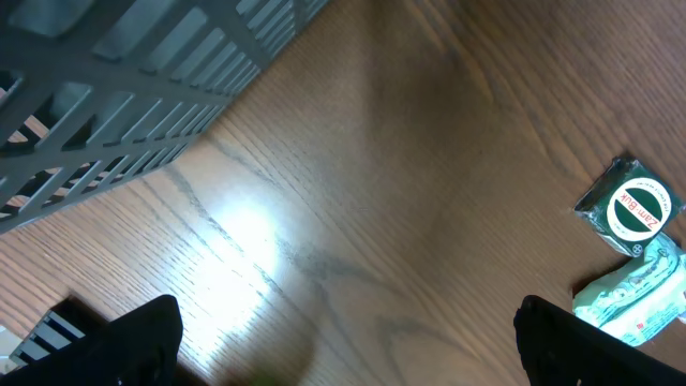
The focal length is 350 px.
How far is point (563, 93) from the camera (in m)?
0.304
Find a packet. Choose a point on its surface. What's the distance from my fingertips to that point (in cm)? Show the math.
Where the fingertips would meet: pixel (342, 317), depth ≈ 9.5 cm
Packet: pixel (629, 303), depth ≈ 30.2 cm
Ahead = object depth - fingertip depth = 30.2 - 9.5 = 20.7 cm
Right of the fingertips ≈ 25.0 cm
Down from the fingertips ≈ 6.3 cm
Distance = sqrt(ahead^2 + right^2 + down^2) = sqrt(20.7^2 + 25.0^2 + 6.3^2) = 33.1 cm
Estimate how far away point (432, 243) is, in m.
0.319
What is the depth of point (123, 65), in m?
0.108
